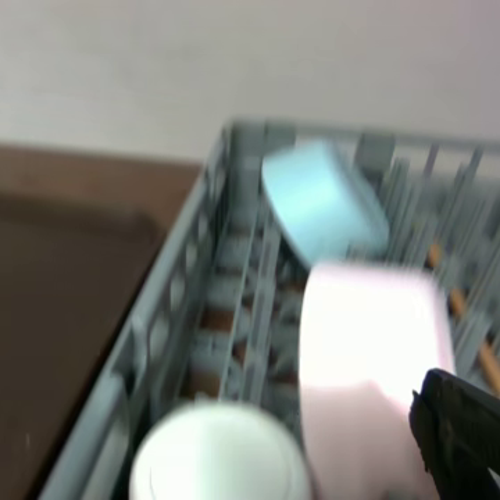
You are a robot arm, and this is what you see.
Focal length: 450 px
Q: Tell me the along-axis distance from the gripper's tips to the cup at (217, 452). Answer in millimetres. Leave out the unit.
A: 35
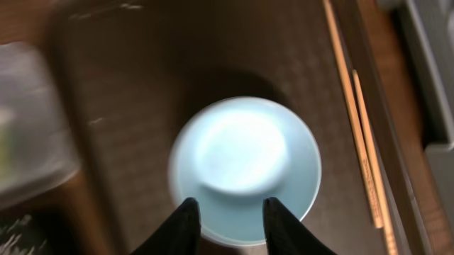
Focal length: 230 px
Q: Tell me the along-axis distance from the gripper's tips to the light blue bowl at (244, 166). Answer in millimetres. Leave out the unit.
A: 118
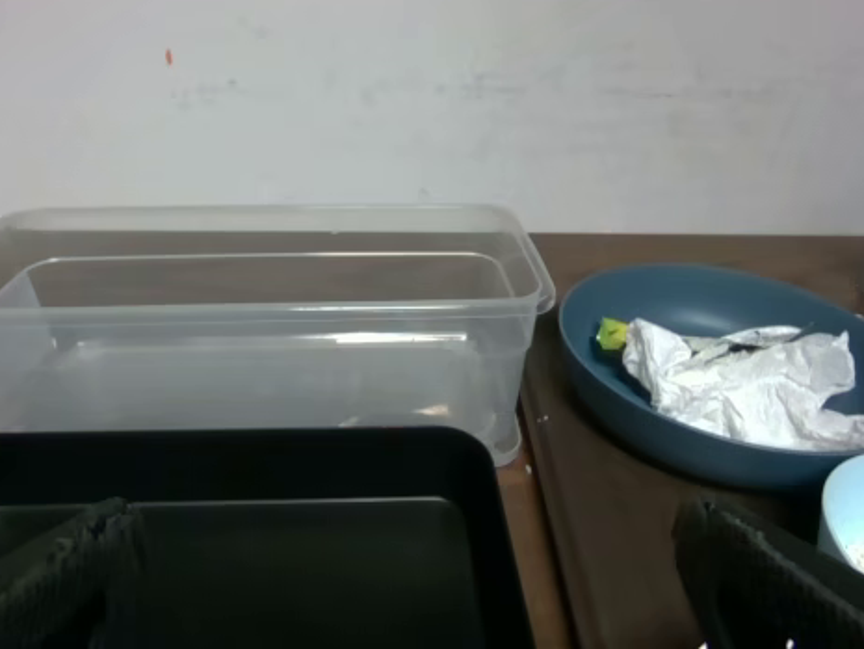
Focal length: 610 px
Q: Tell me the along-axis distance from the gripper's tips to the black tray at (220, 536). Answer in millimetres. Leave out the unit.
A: 144
